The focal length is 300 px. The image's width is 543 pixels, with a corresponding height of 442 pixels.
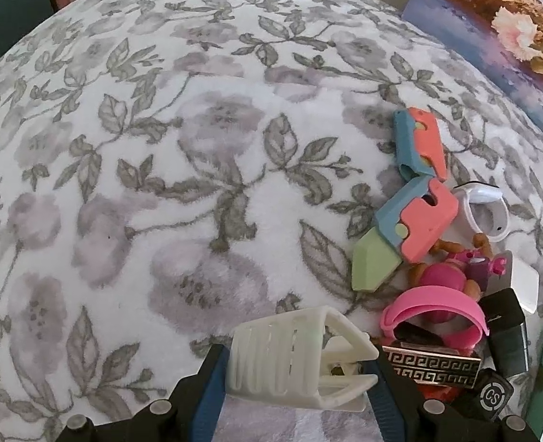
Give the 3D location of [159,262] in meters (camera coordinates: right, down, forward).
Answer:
(-0.069, 0.023, 0.169)

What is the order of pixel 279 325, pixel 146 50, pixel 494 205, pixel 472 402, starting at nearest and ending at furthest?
pixel 279 325
pixel 472 402
pixel 494 205
pixel 146 50

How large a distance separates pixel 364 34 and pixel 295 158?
224 millimetres

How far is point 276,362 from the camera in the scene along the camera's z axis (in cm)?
8.4

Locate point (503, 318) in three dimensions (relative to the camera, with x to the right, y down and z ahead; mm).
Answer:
(143, 53, 132)

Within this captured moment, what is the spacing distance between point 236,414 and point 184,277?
86 mm

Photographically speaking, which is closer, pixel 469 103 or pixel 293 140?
pixel 293 140

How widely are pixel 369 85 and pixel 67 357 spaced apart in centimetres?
32.5

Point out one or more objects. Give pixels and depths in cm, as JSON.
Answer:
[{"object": "flowered blanket", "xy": [152, 162], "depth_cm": 19.6}, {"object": "white clip", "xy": [300, 361], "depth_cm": 7.7}]

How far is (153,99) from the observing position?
8.67 inches

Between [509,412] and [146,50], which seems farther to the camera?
[146,50]

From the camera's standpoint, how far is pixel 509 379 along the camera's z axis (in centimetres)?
15.3

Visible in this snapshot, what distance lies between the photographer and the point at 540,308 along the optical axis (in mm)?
179

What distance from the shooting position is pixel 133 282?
0.16 m

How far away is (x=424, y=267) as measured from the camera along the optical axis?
166 mm

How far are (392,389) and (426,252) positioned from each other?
0.400 ft

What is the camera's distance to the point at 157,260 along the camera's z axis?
0.556 feet

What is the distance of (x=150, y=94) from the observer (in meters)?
0.22
